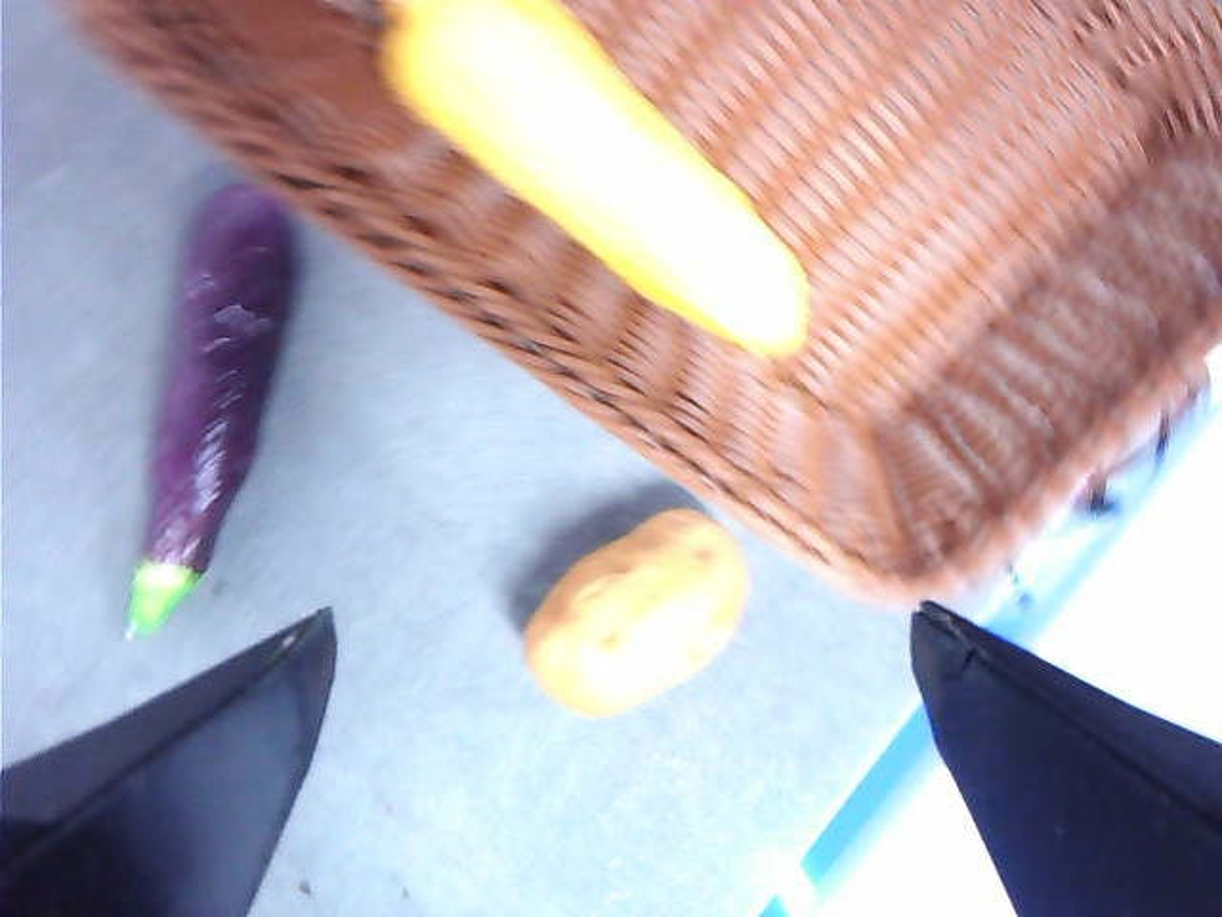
(1) Suppose someone rolled the slim purple eggplant directly at the potato. Would it head toward the left or right of the photo?
Solution: right
(2) Which sits closer to the frame's left border: the slim purple eggplant or the potato?
Solution: the slim purple eggplant
